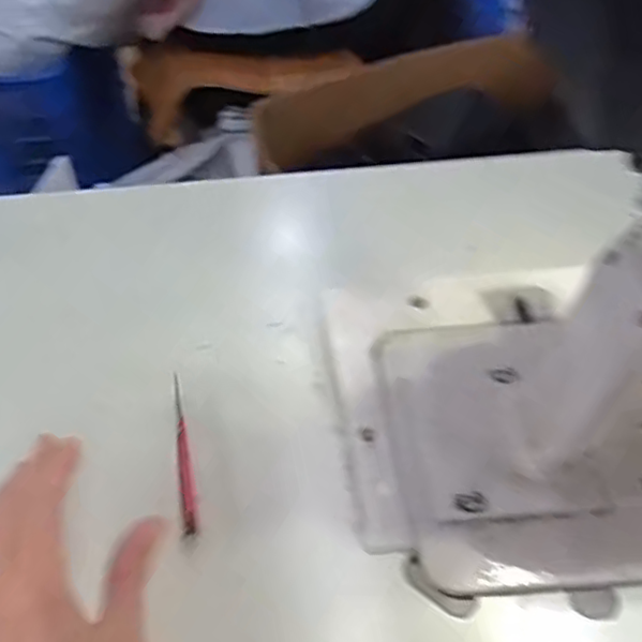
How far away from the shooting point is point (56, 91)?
1273 mm

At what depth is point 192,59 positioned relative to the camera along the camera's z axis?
1.231m

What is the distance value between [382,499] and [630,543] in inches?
5.46

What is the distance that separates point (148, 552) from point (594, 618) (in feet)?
0.789

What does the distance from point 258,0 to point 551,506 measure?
100.5 cm

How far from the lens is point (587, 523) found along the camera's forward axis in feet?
1.413

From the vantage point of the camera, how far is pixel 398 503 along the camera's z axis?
0.439m

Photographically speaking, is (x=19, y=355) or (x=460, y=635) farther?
(x=19, y=355)

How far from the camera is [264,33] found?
1.207 m

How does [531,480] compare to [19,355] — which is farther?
[19,355]

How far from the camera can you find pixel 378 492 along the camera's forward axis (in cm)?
44.3

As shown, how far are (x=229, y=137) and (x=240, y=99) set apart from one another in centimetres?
7.9

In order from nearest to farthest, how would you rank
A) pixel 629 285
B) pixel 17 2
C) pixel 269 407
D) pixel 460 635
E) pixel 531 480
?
pixel 629 285
pixel 460 635
pixel 531 480
pixel 269 407
pixel 17 2

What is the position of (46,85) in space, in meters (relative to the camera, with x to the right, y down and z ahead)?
(-0.521, -0.448, 1.254)

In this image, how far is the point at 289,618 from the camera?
0.396m

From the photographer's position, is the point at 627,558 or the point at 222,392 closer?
the point at 627,558

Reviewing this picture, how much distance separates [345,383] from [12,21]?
1.000 metres

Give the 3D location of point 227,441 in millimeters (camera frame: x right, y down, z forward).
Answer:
(-63, 79, 465)

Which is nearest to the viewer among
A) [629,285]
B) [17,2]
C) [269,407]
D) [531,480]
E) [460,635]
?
[629,285]

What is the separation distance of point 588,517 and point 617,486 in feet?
0.084

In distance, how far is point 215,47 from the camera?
122.8 cm

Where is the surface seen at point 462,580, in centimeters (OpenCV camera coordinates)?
(7.7, 14.4, 41.2)

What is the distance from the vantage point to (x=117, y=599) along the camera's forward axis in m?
0.321
